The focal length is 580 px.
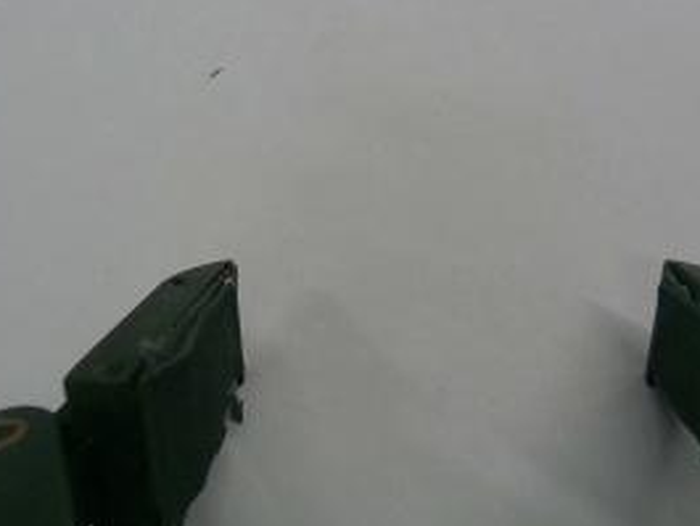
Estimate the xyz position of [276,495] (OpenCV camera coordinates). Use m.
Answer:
(-0.012, 0.038, 0.094)

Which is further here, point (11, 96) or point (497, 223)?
point (11, 96)

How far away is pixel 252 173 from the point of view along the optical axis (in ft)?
0.421

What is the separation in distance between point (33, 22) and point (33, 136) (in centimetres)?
4.3

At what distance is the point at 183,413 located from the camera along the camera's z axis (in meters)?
0.073

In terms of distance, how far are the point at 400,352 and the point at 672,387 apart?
0.148 ft

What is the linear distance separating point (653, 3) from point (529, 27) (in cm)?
3.6

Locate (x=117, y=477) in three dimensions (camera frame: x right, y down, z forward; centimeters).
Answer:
(-2.6, 2.4, 6.6)

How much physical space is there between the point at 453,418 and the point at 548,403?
0.056 ft

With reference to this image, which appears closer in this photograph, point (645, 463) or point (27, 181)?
point (645, 463)

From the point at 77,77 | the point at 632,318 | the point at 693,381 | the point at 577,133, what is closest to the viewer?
the point at 693,381

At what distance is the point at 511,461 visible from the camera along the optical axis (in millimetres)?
94

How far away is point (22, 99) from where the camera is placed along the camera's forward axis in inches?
5.73

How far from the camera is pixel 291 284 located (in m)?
0.114

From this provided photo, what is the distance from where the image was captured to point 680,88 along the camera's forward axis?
0.132 metres

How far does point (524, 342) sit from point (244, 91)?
89 millimetres

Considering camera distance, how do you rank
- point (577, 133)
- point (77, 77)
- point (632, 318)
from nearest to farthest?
point (632, 318) → point (577, 133) → point (77, 77)

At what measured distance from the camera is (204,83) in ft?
0.471

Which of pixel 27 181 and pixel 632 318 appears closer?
pixel 632 318

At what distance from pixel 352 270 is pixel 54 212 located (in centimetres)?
6.6

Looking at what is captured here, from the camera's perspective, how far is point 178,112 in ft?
0.457

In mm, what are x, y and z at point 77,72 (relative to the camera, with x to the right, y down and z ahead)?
(-68, -48, 149)

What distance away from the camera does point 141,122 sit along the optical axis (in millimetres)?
138
